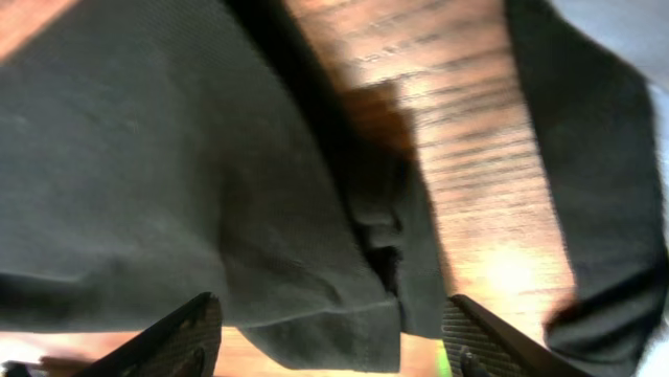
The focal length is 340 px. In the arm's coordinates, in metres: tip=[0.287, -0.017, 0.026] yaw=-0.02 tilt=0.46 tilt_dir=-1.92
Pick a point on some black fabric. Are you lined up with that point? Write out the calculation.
Black fabric: pixel (586, 94)
Where the gripper would land: (342, 245)
Gap right in the picture ≈ 0.047 m
Gap up in the picture ≈ 0.056 m
Picture right, in the arm's axes = (cos(yaw), sin(yaw)) = (cos(-0.02), sin(-0.02)) = (1.000, -0.020)
Picture up, in the arm's axes = (-sin(yaw), cos(yaw)) = (0.020, 1.000)
Move = gap right × picture right + gap up × picture up = 0.047 × (1.000, -0.020) + 0.056 × (0.020, 1.000) = (0.048, 0.055) m
New position = tip + move = (0.287, -0.017) + (0.048, 0.055) = (0.335, 0.038) m
Distance to move = √(0.048² + 0.055²) = 0.073 m
Lined up (within 0.02 m)? 0.073 ≥ 0.02, so no
